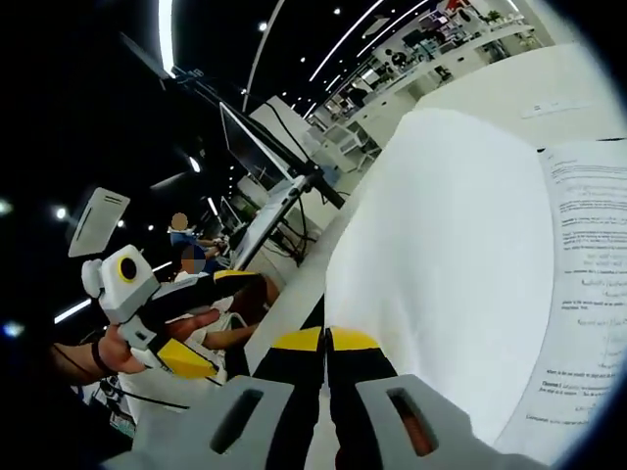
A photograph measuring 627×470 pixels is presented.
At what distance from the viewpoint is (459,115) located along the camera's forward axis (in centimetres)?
33.6

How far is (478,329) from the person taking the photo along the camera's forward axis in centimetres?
10.7

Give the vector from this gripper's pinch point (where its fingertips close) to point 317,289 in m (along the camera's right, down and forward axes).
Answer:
(-0.010, 0.022, 0.218)

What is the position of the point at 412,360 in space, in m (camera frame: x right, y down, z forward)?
(0.073, 0.097, 0.135)

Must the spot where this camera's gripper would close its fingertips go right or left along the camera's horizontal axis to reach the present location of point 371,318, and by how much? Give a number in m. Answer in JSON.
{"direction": "right", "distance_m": 0.048}

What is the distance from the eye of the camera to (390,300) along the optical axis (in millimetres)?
202

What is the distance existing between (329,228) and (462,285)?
36.7cm

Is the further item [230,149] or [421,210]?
[230,149]

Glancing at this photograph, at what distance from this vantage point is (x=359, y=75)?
4.14 m

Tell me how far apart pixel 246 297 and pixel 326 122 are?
16.221ft

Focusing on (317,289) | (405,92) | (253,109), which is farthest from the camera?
(253,109)

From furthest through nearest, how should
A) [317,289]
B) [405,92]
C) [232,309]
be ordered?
[405,92], [232,309], [317,289]

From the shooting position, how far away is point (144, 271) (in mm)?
166

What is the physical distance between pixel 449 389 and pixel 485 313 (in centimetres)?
6.0

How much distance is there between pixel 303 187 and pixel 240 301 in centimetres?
118.4

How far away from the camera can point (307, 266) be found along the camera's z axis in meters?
0.45

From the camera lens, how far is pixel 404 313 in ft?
0.59

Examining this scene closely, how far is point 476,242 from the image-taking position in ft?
0.52

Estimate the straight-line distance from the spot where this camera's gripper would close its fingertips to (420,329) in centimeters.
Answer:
8.7

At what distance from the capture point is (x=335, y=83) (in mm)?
4397

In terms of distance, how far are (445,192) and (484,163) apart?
76 millimetres

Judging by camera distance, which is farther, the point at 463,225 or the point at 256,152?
the point at 256,152

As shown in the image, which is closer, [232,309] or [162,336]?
[162,336]

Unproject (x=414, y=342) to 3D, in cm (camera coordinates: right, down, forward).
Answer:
(7.9, 8.7, 14.7)

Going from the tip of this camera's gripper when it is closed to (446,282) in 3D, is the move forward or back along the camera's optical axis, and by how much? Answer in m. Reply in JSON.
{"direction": "forward", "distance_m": 0.038}

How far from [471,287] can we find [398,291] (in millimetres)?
82

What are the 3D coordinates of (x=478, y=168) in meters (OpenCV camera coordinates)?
(0.211, -0.095, 0.208)
